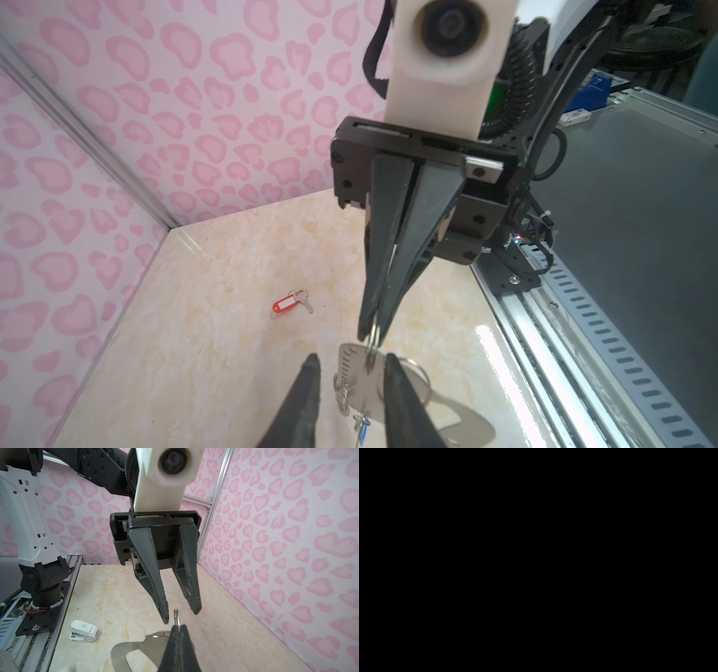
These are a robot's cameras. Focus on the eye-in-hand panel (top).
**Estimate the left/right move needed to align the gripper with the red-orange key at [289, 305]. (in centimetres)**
Left 10.3 cm

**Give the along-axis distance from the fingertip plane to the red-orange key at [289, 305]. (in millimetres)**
283 mm

